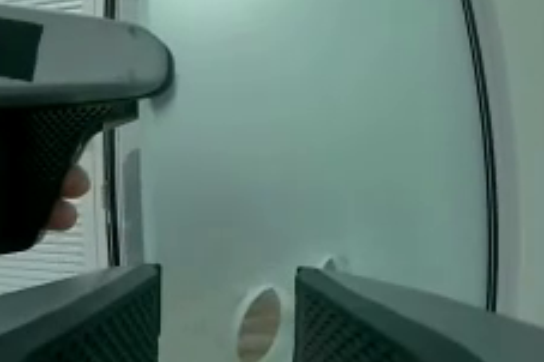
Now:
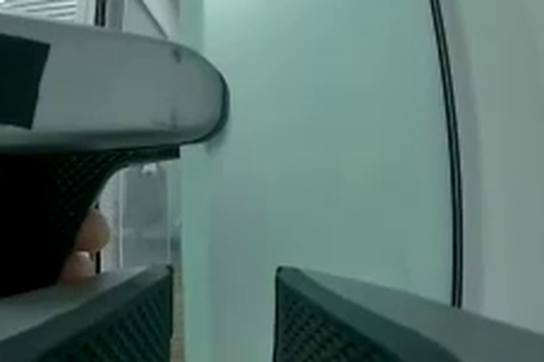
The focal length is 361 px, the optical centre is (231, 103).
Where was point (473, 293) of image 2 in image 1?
[508, 271]
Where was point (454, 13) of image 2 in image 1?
out of view
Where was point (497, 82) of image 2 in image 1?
[523, 57]
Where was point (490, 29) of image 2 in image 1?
[514, 5]
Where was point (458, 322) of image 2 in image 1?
on the gripper
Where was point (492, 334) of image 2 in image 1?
on the gripper
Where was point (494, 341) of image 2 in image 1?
on the gripper
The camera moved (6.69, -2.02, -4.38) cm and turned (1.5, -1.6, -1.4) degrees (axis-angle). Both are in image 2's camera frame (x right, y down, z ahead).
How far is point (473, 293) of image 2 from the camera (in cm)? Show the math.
Match in image 1: (508, 271)
Lens distortion: too large to triangulate
Depth ≈ 57.1 cm
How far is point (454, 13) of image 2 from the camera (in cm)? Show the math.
Match in image 1: out of view, so can't triangulate
Depth ≈ 68.7 cm
